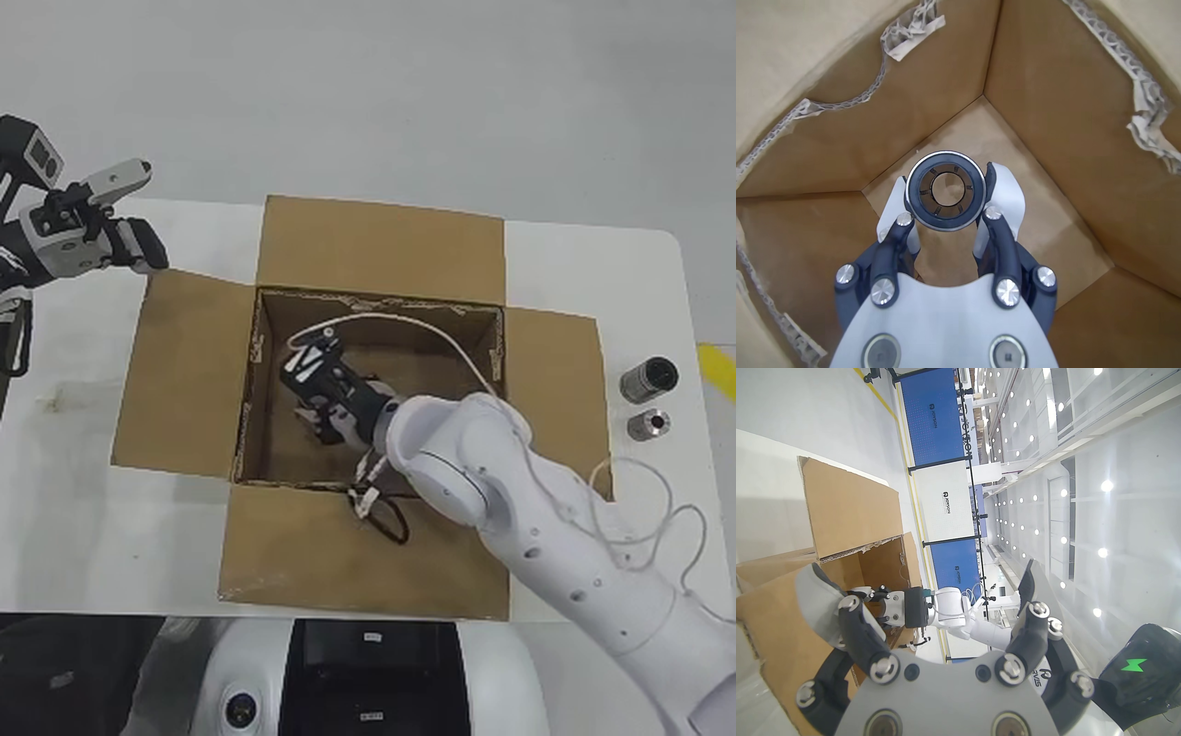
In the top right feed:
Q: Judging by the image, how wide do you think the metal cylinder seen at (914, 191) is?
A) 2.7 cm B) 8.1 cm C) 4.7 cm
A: C)
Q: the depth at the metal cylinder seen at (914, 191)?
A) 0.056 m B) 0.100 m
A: B)
